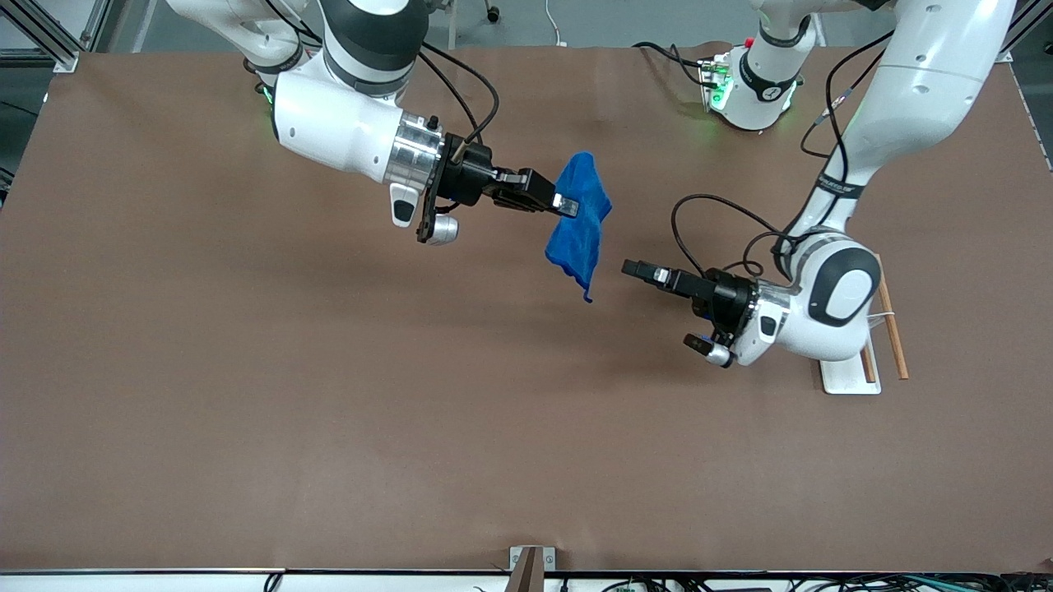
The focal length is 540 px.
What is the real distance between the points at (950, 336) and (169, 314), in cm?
163.3
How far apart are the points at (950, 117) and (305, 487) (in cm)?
114.1
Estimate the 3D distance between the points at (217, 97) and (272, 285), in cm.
55.8
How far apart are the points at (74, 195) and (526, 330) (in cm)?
110.7
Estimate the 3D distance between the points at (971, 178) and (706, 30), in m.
1.58
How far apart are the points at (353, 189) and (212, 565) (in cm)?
80.3
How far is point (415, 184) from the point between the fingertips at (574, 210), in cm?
20.7
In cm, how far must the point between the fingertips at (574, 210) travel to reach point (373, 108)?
27.0
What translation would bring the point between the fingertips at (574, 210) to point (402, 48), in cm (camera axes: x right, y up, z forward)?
-18.5, 13.5, -16.1
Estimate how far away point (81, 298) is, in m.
1.17
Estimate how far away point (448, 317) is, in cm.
113.9
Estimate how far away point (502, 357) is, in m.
1.10
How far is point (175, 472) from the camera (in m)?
1.03
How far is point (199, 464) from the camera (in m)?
1.04
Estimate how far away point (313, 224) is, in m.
1.22
